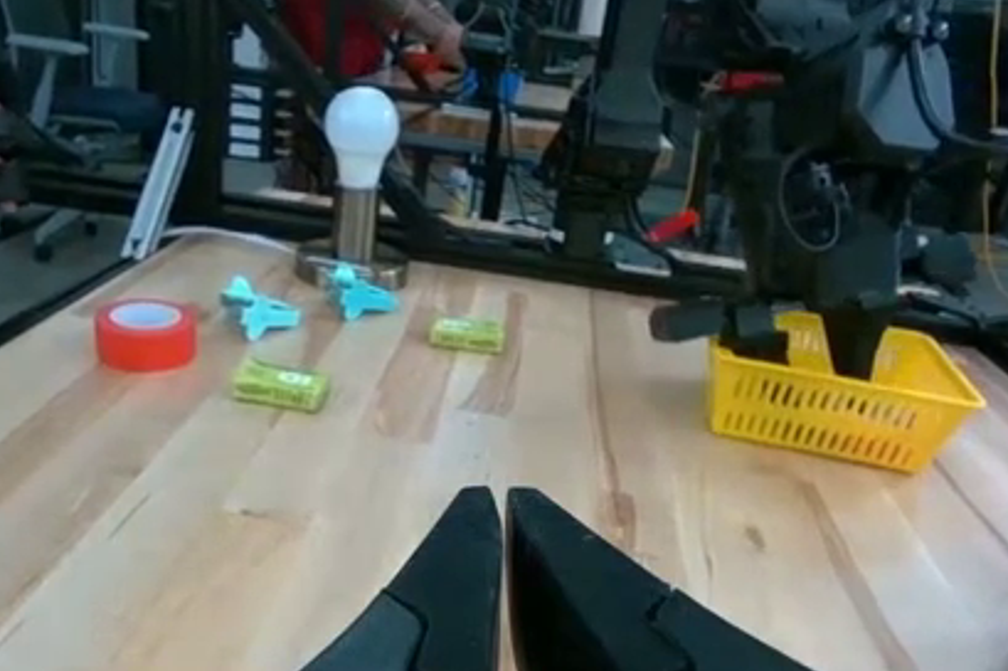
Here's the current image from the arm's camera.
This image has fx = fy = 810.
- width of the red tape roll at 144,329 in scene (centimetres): 5.7
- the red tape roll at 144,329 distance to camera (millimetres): 482
